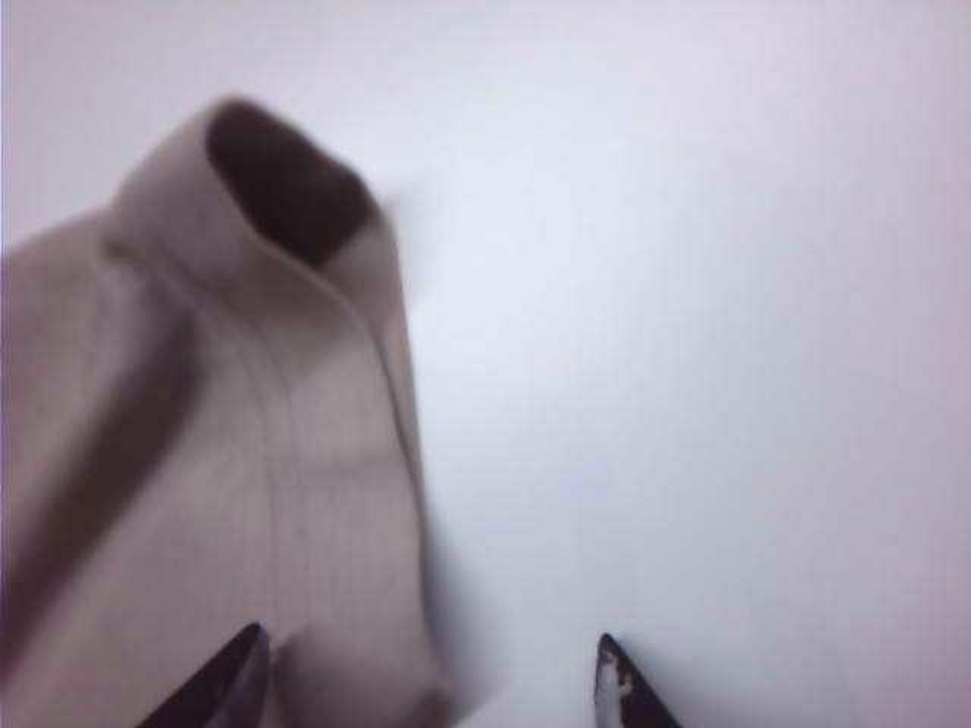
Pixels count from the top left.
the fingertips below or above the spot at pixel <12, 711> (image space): Above.
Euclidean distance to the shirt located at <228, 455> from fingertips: 0.053m.
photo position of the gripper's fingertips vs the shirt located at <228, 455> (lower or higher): Lower.
